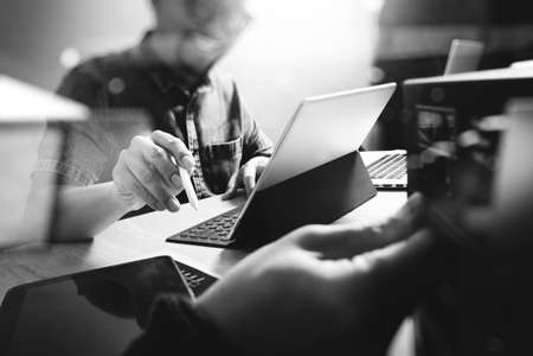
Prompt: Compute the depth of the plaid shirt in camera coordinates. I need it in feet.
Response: 5.1 feet.

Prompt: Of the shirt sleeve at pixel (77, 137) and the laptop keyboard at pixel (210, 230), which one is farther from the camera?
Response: The shirt sleeve.

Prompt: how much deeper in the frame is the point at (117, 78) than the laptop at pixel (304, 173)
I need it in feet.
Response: 1.8 feet.

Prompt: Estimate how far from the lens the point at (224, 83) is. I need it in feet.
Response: 5.8 feet.

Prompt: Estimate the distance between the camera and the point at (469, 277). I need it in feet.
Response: 2.1 feet.

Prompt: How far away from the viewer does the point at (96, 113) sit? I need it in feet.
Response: 5.0 feet.

